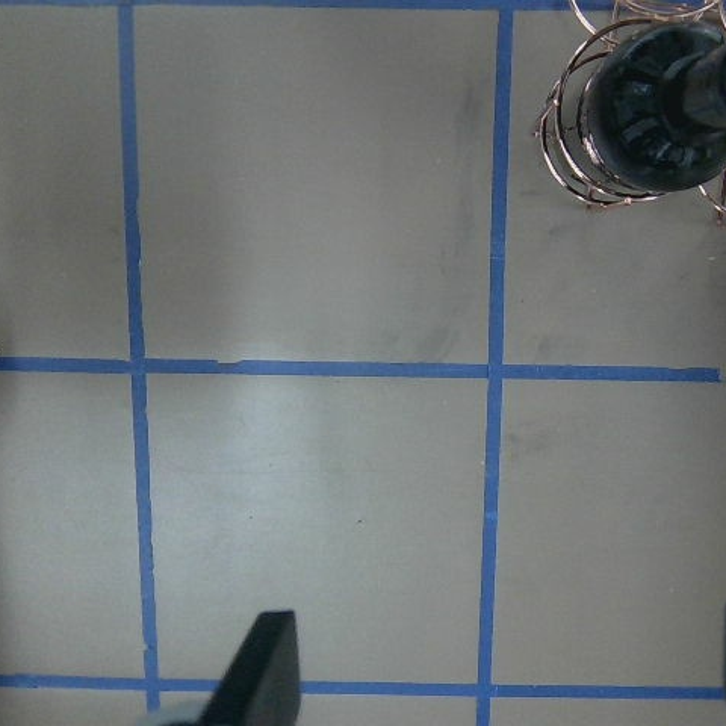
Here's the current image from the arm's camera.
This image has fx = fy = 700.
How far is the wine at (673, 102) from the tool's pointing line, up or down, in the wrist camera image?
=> 147 mm up
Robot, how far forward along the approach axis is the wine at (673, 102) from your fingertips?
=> 116 mm
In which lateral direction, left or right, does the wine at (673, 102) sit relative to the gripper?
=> Right
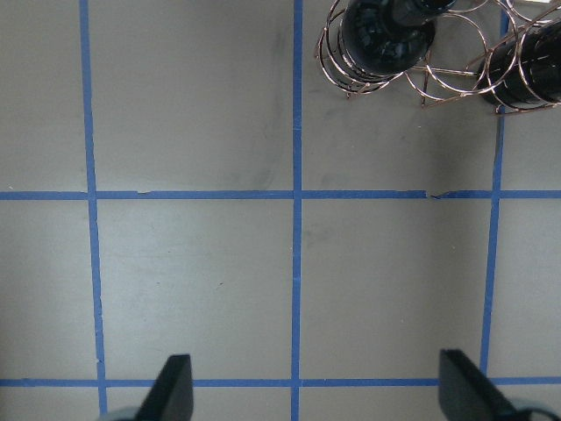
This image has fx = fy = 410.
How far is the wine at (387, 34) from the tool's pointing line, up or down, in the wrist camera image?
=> 171 mm up
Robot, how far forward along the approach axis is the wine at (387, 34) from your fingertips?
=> 142 mm
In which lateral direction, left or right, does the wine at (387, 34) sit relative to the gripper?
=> Right
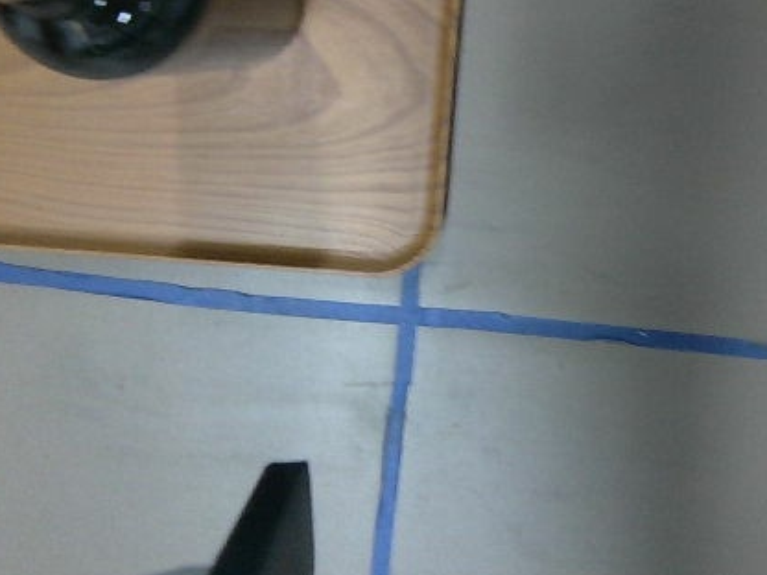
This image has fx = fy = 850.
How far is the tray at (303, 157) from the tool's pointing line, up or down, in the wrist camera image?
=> 39 mm up
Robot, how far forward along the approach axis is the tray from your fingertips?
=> 278 mm
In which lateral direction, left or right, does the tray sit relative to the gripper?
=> Left
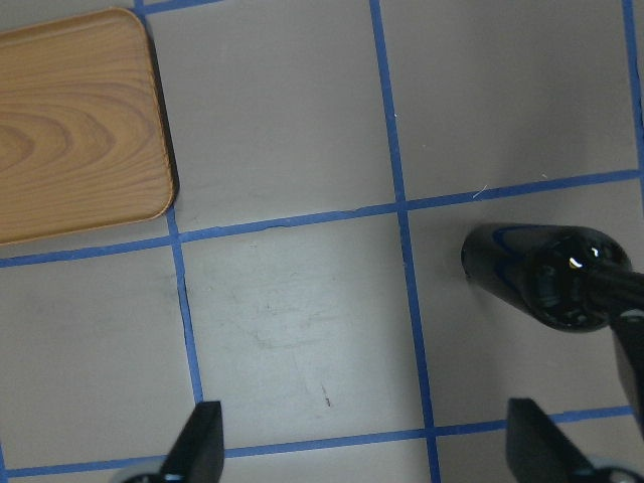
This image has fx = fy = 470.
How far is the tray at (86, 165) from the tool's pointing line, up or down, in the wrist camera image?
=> 104 mm up
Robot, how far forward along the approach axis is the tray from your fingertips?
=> 345 mm
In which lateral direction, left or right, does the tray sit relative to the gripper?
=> Left
